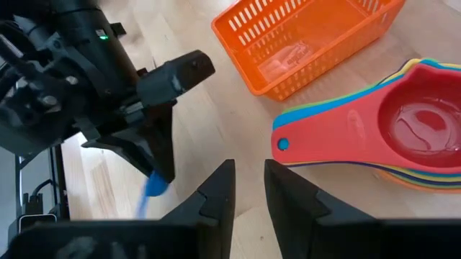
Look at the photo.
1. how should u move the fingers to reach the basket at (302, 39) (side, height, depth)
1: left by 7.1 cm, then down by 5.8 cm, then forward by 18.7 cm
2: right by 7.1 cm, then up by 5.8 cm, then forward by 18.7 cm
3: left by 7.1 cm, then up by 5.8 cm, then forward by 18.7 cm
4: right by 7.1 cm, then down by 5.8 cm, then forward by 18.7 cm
2
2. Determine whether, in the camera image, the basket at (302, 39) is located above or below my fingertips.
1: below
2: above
2
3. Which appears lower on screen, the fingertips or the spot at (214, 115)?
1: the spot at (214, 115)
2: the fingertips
2
